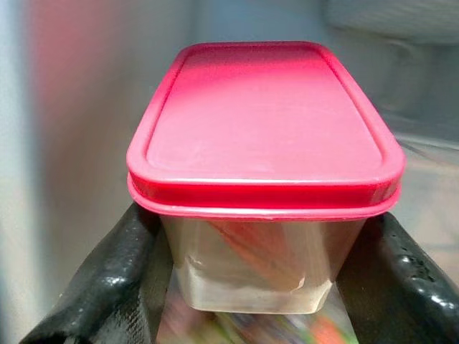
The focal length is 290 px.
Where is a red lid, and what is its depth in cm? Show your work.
Pixel: (255, 130)
Edge pixels: (138, 129), (390, 132)
Size in the image = √((390 - 138)² + (132 - 129)²) = 252 px
Physical size ≈ 6.4 cm
Depth = focal length × physical size / size in the image = 290 × 6.4 / 252 = 7.4 cm
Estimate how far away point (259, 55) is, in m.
0.112
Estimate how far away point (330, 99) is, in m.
0.086
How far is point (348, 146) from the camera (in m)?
0.068
